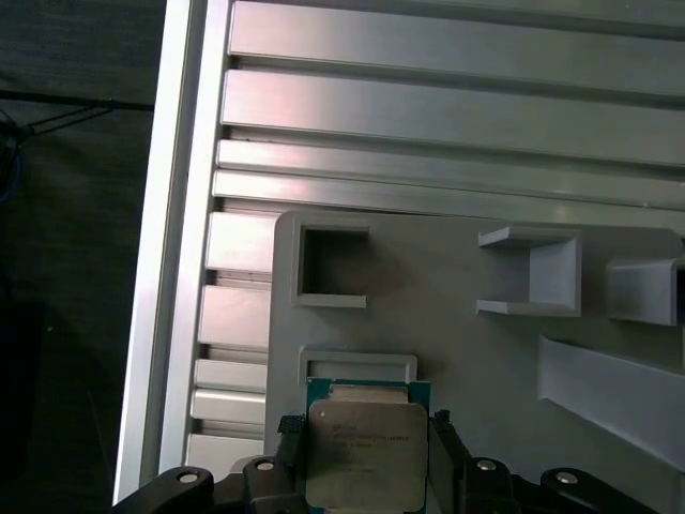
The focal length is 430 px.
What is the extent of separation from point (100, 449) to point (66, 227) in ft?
1.88

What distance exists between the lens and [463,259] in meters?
0.22

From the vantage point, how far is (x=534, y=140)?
9.19 inches

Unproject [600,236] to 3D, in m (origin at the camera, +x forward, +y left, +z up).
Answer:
(0.225, -0.139, 0.014)

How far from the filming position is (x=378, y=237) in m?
0.22

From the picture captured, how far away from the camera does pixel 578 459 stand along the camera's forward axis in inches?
8.64

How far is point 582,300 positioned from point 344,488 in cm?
15.9

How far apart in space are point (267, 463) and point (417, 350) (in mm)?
123

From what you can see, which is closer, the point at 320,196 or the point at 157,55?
the point at 320,196

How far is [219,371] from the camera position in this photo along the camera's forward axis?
8.97 inches

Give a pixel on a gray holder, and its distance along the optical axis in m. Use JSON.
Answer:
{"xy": [460, 365], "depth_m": 0.221}

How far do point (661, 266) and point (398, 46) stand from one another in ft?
0.56

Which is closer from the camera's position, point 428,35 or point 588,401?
point 588,401

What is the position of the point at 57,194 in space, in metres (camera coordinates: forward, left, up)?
(1.100, 0.741, 0.176)

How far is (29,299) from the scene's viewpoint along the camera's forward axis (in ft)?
3.54

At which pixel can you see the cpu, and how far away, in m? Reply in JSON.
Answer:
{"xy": [366, 455], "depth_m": 0.148}

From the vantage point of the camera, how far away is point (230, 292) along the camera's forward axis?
229 mm

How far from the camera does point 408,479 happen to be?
0.482 ft

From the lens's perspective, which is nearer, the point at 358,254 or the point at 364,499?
the point at 364,499
